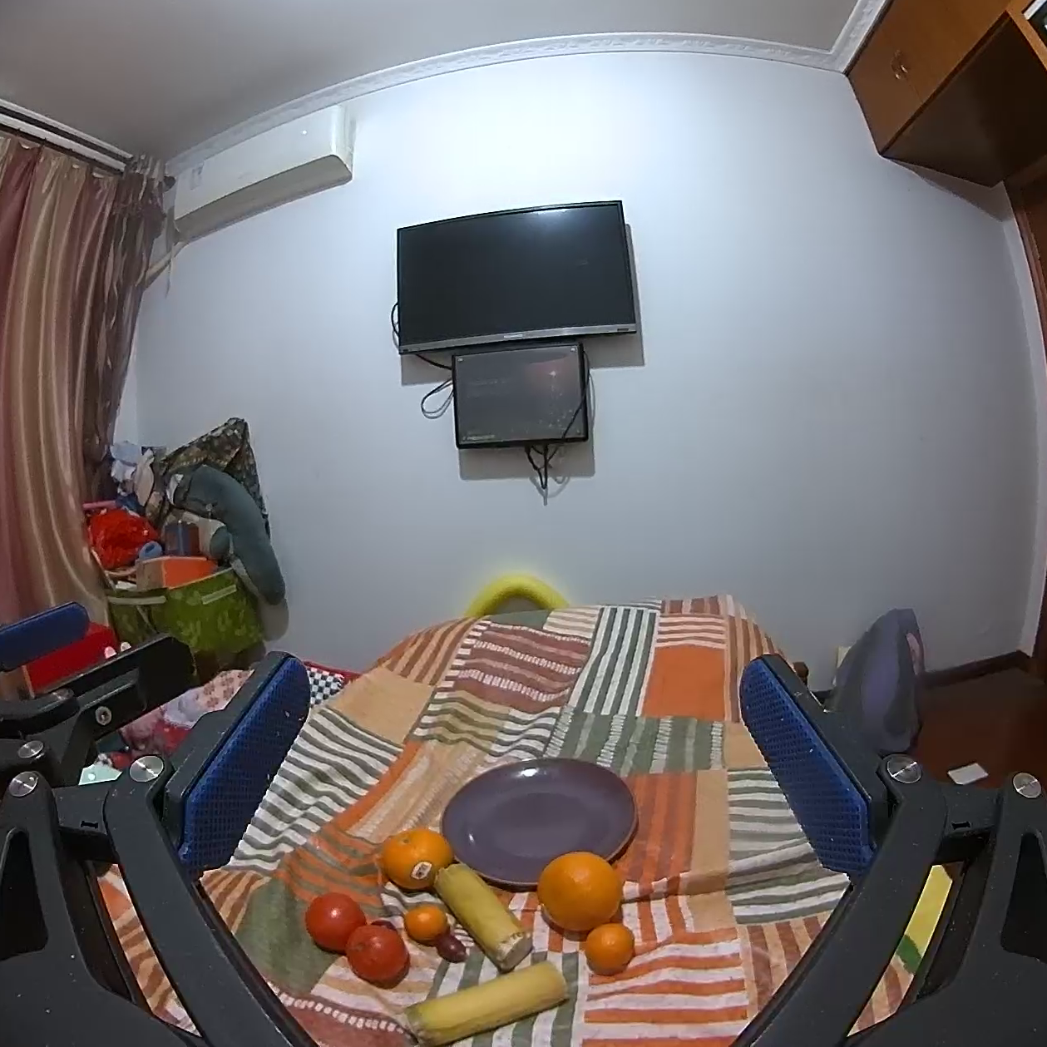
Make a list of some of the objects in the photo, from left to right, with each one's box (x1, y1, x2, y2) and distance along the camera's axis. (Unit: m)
white air conditioner: [174, 106, 352, 240], 1.425 m
red tomato: [304, 892, 366, 952], 0.279 m
orange fruit: [379, 828, 453, 891], 0.360 m
black television: [398, 201, 637, 353], 1.437 m
orange fruit: [404, 904, 449, 944], 0.295 m
corn cob: [435, 863, 532, 971], 0.280 m
purple plate: [442, 759, 637, 889], 0.458 m
small black monitor: [452, 343, 589, 448], 1.474 m
orange fruit: [536, 852, 622, 932], 0.303 m
orange fruit: [583, 924, 635, 975], 0.258 m

